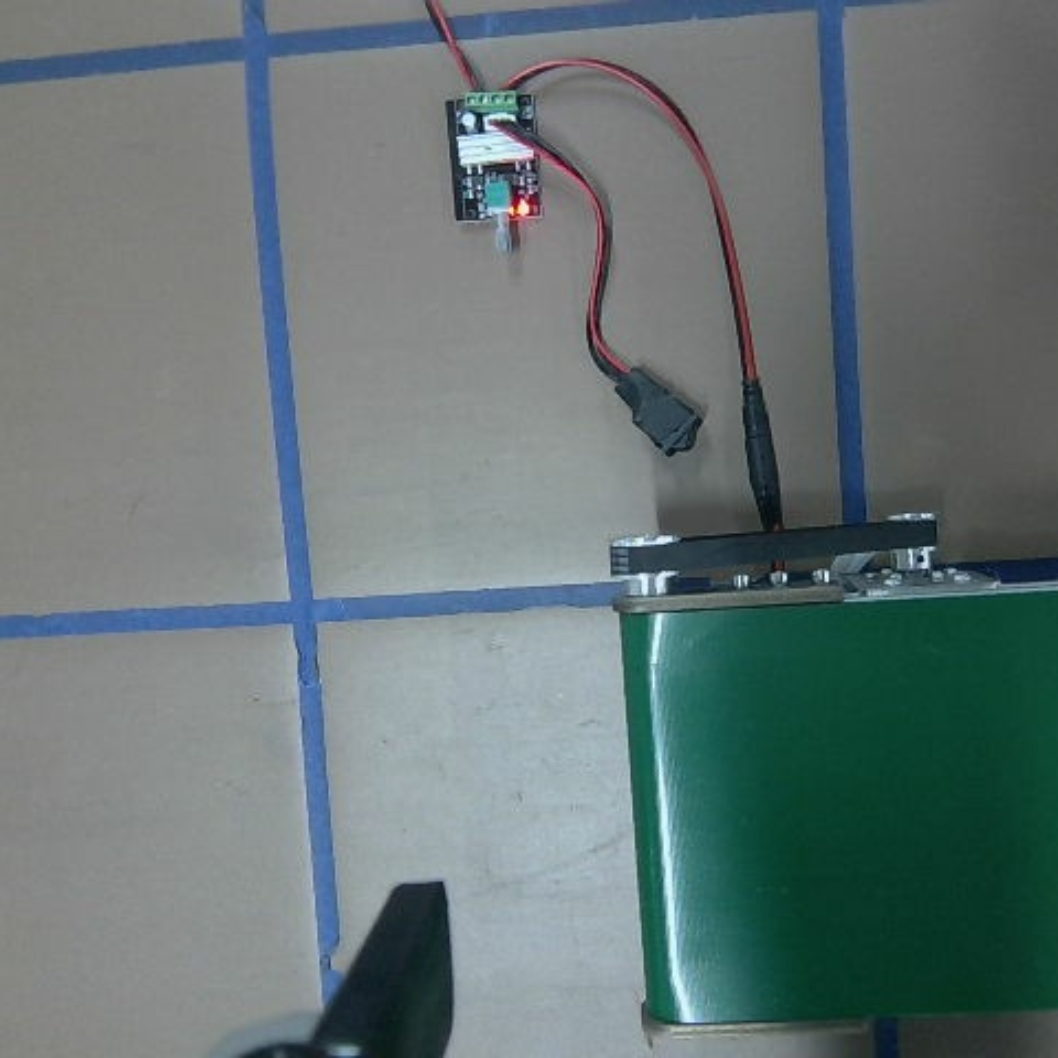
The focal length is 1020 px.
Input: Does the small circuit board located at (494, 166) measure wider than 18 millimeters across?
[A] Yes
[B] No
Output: [A]
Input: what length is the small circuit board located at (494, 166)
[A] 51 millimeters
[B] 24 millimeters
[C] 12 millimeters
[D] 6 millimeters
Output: [A]
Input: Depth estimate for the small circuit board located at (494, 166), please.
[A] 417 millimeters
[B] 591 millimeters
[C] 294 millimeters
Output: [A]
